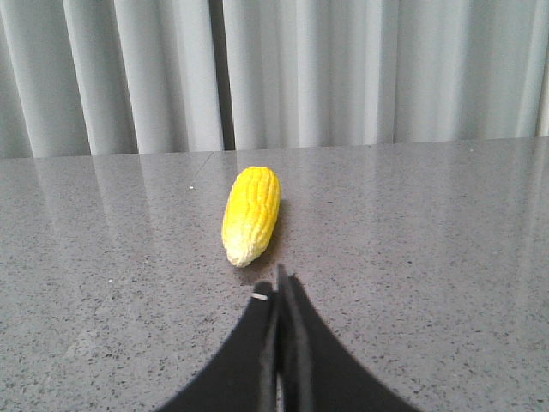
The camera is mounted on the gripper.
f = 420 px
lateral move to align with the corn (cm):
2.2 to the left
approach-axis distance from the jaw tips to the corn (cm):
23.1
